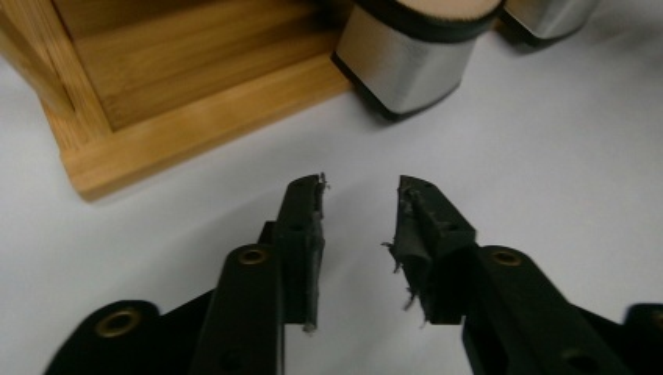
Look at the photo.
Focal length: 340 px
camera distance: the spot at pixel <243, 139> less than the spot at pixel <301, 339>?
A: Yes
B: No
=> B
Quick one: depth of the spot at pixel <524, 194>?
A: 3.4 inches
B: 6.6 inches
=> B
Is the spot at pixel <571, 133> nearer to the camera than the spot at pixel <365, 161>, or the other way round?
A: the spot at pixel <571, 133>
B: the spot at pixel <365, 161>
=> B
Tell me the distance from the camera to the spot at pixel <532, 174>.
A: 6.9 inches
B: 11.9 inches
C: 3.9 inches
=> A
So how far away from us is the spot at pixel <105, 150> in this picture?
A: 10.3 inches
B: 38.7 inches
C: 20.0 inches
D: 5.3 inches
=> D
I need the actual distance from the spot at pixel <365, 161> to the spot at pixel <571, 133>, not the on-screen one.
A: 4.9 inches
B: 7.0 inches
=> A
